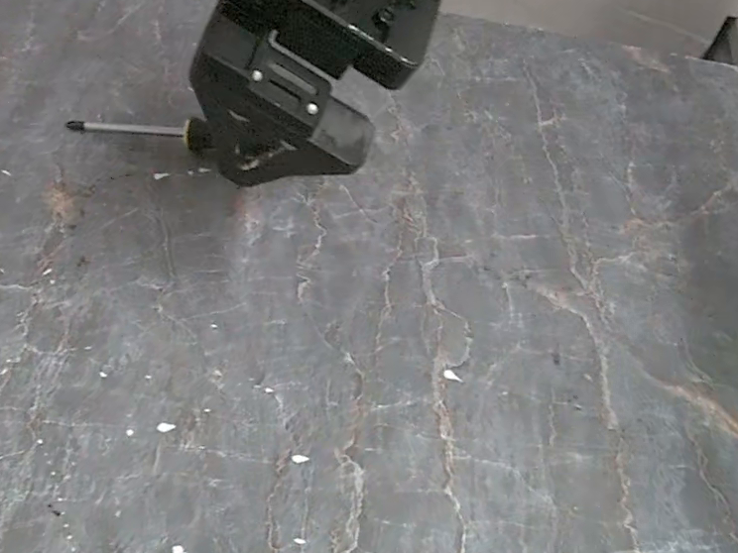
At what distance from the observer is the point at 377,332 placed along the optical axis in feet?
1.04

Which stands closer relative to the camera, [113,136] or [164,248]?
[164,248]

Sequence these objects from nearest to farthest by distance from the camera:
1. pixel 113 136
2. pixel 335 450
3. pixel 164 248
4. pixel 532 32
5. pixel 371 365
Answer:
1. pixel 335 450
2. pixel 371 365
3. pixel 164 248
4. pixel 113 136
5. pixel 532 32

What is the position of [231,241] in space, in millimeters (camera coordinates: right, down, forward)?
(-73, -17, 341)

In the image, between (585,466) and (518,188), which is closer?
(585,466)

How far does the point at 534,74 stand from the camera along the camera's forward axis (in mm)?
489

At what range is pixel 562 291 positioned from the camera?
355mm

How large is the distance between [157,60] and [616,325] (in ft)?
1.05

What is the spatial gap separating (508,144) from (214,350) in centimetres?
22.8

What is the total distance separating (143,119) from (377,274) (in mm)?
176

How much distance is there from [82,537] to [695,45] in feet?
1.92

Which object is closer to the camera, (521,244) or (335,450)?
(335,450)

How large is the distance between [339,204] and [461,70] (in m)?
0.16

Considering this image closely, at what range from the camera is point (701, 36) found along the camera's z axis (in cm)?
60.5

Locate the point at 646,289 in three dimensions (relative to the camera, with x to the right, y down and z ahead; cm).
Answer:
(13.3, 0.8, 36.5)

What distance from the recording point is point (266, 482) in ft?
0.84

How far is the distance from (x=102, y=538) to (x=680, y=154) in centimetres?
39.0

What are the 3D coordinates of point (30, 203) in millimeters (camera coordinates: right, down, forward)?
(-183, -37, 336)

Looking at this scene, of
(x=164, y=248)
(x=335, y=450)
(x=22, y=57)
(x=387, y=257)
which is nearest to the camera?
(x=335, y=450)

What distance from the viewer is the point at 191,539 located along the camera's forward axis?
0.772 feet

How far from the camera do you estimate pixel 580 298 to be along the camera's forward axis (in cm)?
35.4

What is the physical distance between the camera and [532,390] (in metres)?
0.31

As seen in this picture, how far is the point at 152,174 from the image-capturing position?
366 millimetres
